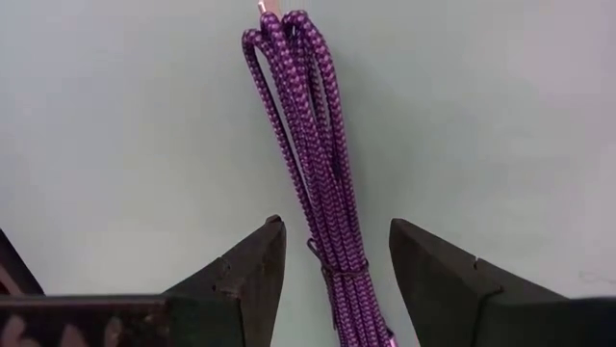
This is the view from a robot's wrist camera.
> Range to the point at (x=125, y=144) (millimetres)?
130 millimetres
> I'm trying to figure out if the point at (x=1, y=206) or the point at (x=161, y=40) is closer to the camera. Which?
the point at (x=161, y=40)
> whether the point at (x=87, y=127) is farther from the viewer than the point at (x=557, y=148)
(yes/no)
yes
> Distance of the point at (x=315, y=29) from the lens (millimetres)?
91 millimetres
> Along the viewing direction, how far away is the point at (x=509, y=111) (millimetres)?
103 millimetres
